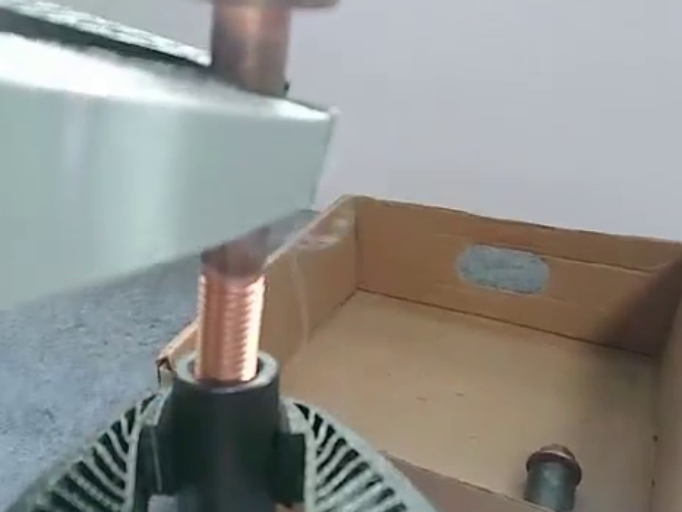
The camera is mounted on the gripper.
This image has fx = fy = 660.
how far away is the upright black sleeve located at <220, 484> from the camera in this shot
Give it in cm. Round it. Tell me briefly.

11 cm.

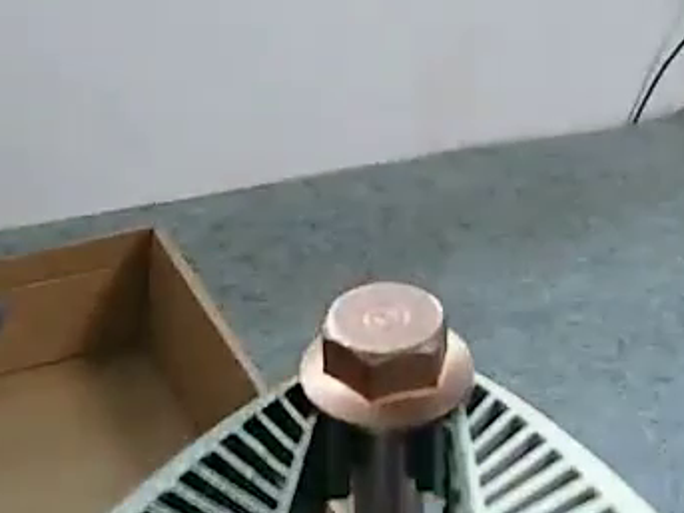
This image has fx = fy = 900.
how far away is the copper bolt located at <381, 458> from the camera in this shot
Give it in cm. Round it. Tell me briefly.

12 cm.

